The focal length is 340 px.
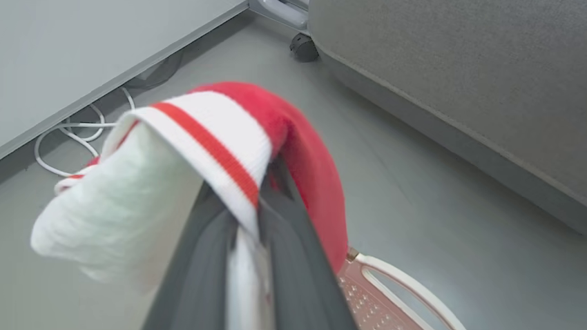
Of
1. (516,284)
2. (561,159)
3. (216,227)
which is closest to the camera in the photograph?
(216,227)

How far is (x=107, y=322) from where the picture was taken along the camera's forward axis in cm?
43.0

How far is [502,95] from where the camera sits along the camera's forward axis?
14.78 inches

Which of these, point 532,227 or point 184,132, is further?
point 532,227

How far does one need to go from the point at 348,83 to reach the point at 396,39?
0.150 metres

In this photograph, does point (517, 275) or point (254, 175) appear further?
point (517, 275)

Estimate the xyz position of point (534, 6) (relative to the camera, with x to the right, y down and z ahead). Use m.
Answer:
(0.218, -0.143, 0.306)

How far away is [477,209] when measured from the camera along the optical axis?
0.519 meters

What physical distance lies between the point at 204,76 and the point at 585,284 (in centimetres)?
67.2

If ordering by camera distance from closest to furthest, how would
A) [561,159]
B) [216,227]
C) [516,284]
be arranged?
[216,227] < [561,159] < [516,284]

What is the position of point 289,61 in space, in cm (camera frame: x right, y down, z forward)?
(-0.7, -21.9, 69.9)

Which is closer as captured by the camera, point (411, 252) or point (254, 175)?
point (254, 175)

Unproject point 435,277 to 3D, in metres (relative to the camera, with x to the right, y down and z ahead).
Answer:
(0.181, 0.143, 0.471)

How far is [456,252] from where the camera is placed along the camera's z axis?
488 mm

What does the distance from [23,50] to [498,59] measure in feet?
1.958

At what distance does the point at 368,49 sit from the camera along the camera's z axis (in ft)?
1.533

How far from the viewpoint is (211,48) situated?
724mm

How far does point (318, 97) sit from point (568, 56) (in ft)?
1.276

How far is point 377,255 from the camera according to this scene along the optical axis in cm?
48.6

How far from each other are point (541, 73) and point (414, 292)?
0.786 feet

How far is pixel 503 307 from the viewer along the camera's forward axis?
1.463 feet

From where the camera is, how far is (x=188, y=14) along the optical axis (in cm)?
59.7

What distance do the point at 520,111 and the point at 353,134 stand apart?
261 mm
